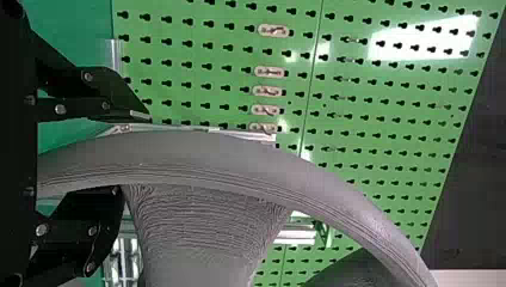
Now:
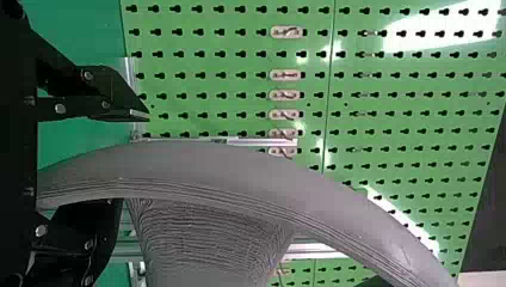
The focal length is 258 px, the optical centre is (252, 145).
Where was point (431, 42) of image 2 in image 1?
[406, 54]
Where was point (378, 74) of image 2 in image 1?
[357, 80]
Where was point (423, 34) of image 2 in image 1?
[399, 46]
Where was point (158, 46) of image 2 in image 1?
[146, 31]
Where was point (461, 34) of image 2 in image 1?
[433, 49]
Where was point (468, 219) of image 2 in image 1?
[426, 221]
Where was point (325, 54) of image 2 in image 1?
[308, 55]
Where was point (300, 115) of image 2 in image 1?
[280, 112]
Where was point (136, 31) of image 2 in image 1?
[125, 14]
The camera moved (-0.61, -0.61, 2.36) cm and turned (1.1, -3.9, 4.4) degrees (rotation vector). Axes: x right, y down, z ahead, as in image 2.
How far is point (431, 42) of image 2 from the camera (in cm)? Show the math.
Match in image 1: (406, 54)
Lens distortion: small
With the camera's turn undone = (406, 54) rotated by (-1.1, 3.9, -4.4) degrees = (422, 43)
Disparity in x = 422 - 431 = -9 px, too small to triangulate
Depth by eye ≈ 64.4 cm
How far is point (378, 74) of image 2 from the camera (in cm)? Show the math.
Match in image 1: (357, 80)
Lens distortion: small
With the camera's turn undone = (357, 80) rotated by (-1.1, 3.9, -4.4) degrees = (372, 75)
Disparity in x = 372 - 378 = -6 px, too small to triangulate
Depth by eye ≈ 66.9 cm
